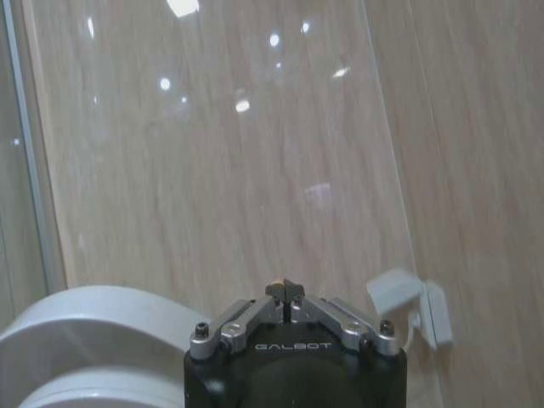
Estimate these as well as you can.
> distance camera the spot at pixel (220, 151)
approximately 0.750m
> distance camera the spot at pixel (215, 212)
approximately 0.750m
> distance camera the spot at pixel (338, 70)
approximately 0.722m
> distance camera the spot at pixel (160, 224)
approximately 0.763m
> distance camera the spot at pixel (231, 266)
approximately 0.744m
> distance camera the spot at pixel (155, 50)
approximately 0.774m
